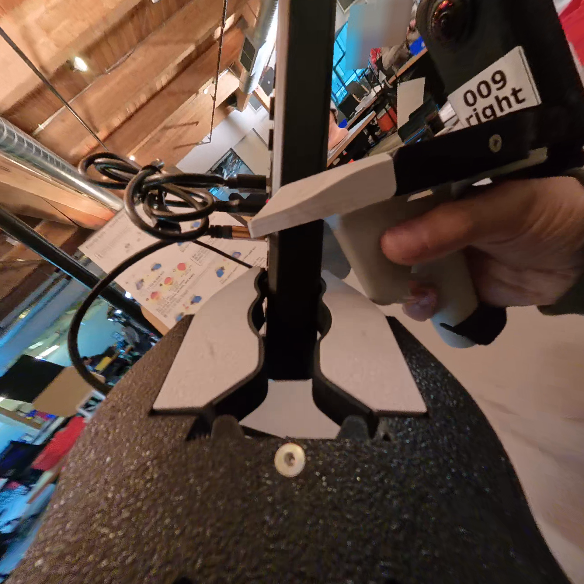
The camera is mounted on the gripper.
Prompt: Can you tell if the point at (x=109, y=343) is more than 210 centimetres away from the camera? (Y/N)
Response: Y

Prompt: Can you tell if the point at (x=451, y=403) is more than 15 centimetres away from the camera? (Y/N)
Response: N

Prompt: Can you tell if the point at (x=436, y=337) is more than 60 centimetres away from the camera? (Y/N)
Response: N

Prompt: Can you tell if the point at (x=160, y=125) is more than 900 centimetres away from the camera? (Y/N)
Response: N

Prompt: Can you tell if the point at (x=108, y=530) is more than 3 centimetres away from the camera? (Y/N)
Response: Y

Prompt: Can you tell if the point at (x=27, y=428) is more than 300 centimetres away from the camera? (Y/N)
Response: Y

